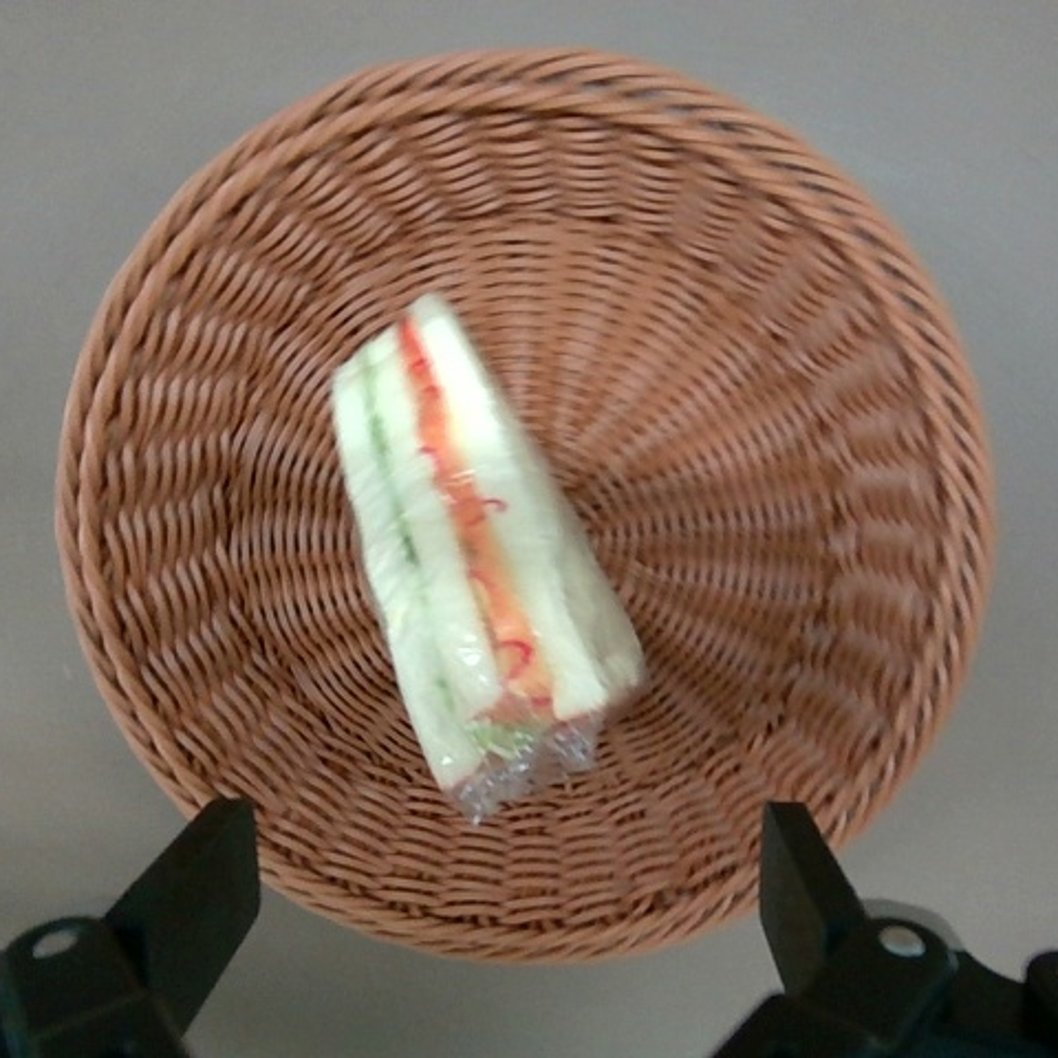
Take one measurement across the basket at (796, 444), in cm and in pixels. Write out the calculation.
True size ≈ 29.1 cm
Edges: (147, 766), (899, 241)
Size in the image = √((899 − 147)² + (766 − 241)²) = 917 px
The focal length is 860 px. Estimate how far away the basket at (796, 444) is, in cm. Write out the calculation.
Depth = focal length × true size ÷ size in the image = 860 × 29.1 ÷ 917 = 27.3 cm
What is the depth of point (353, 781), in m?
0.325
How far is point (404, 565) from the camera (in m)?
0.227
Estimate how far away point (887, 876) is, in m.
0.355
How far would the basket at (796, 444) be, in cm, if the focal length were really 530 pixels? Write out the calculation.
Depth = focal length × true size ÷ size in the image = 530 × 29.1 ÷ 917 = 16.8 cm
